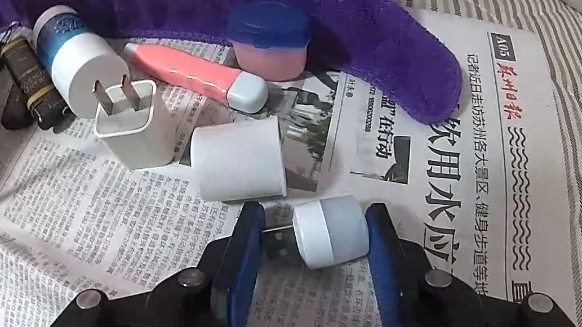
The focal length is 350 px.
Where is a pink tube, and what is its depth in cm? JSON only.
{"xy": [200, 74], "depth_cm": 15.4}
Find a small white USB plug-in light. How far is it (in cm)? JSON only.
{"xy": [327, 230], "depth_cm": 10.4}
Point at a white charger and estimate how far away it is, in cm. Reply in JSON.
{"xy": [130, 125], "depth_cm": 11.8}
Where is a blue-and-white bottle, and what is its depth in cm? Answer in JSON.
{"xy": [74, 45], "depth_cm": 13.3}
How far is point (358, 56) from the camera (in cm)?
15.7
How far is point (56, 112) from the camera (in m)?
0.14
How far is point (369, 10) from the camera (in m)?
0.14
